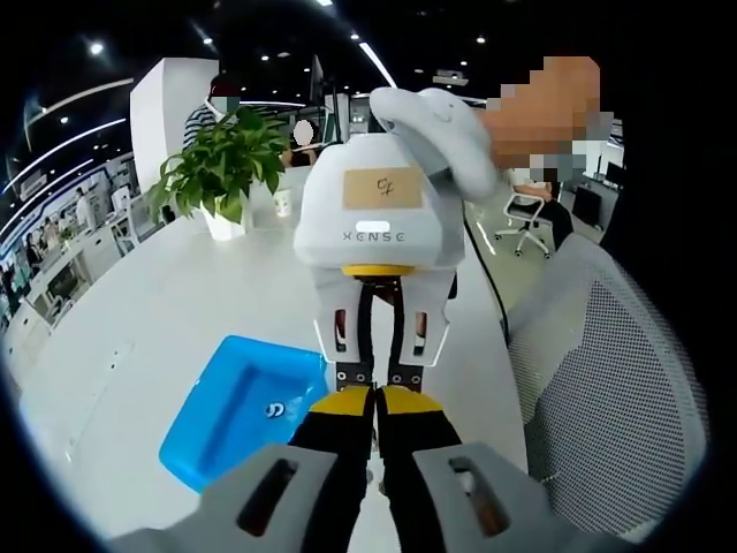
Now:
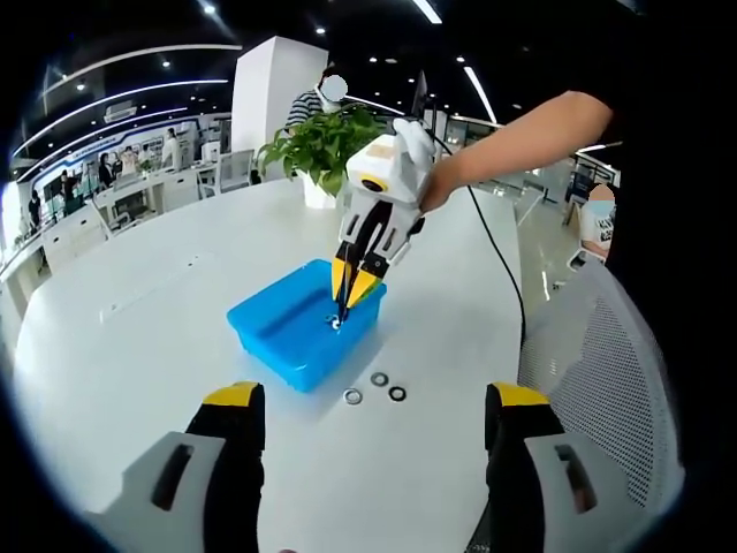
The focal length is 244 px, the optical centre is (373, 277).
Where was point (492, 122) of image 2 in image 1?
hidden
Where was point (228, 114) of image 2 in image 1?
[131, 154]
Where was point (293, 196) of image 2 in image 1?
[201, 231]
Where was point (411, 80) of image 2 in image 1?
[307, 69]
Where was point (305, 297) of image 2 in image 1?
[234, 389]
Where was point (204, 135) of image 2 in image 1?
[114, 182]
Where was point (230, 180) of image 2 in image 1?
[145, 224]
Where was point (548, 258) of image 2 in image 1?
[480, 208]
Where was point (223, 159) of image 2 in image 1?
[133, 204]
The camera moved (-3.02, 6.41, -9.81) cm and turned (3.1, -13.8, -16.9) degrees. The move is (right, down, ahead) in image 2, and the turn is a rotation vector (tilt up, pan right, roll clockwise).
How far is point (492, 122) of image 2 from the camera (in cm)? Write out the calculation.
In image 1: hidden, so can't triangulate
Estimated depth ≈ 400.9 cm
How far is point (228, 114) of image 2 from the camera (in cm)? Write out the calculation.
In image 1: (131, 154)
Lens distortion: too large to triangulate
Estimated depth ≈ 364.1 cm
